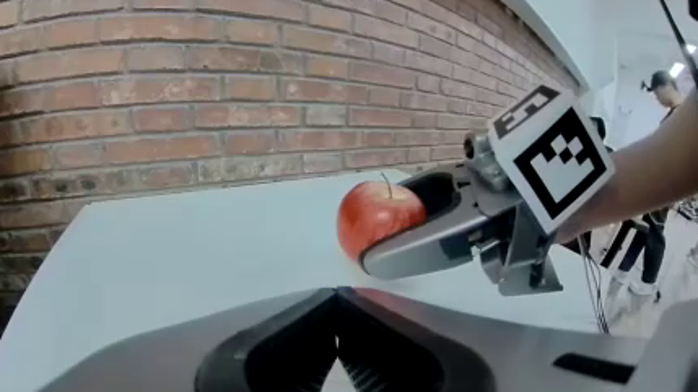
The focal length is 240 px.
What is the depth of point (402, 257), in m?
0.158
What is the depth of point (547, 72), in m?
1.281
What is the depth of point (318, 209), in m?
0.484
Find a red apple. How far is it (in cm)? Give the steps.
Location: (376, 210)
Edge pixels: (338, 235), (410, 191)
Span in pixels = sqrt((410 - 338)**2 + (235 - 191)**2) = 84 px
True span ~ 7.0 cm
Depth = focal length * true span / span in pixels = 240 * 7.0 / 84 = 20.0 cm
